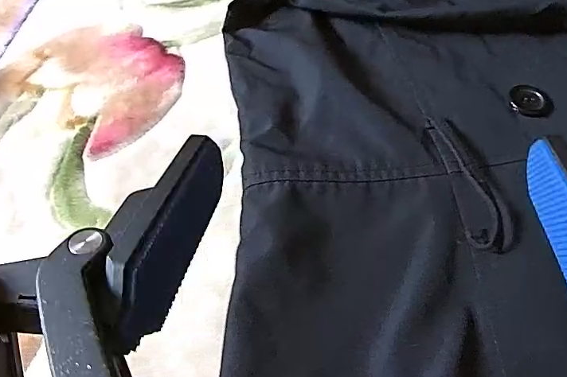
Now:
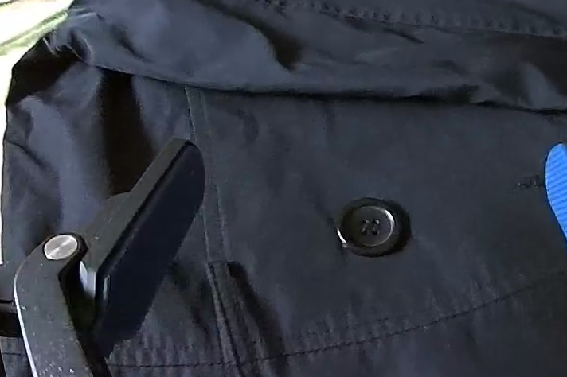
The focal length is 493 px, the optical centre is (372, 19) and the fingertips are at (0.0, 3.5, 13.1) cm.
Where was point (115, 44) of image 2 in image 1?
out of view
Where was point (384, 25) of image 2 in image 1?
out of view
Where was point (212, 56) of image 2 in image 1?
[399, 4]
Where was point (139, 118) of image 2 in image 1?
[344, 44]
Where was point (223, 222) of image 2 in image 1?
[429, 97]
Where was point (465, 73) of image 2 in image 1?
out of view
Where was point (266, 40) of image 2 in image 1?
out of view
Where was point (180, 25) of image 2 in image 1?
out of view
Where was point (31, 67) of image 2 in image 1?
[244, 7]
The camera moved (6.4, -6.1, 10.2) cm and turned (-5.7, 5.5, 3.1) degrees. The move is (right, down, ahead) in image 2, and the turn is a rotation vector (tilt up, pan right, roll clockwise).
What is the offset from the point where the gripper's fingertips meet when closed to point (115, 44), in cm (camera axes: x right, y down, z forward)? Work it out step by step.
Match in image 1: out of view, so can't triangulate
Estimated depth ≈ 23.4 cm
Right of the camera ≈ -13.6 cm
Down from the camera ≈ 1.3 cm
From the fingertips = (right, down, depth) - fingertips = (-13.6, 1.3, 23.4) - (0.0, 3.5, 13.1) = (-13.6, -2.2, 10.3) cm
Between the fingers? no
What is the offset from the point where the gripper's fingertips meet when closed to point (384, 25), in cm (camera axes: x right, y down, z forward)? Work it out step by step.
Match in image 1: out of view, so can't triangulate
Estimated depth ≈ 27.2 cm
Right of the camera = (x - centre x) × depth / focal length = (384 - 372) × 27.2 / 493 = 0.7 cm
Down from the camera = (y - centre y) × depth / focal length = (25 - 19) × 27.2 / 493 = 0.3 cm
From the fingertips = (right, down, depth) - fingertips = (0.7, 0.3, 27.2) - (0.0, 3.5, 13.1) = (0.7, -3.2, 14.1) cm
Between the fingers? no
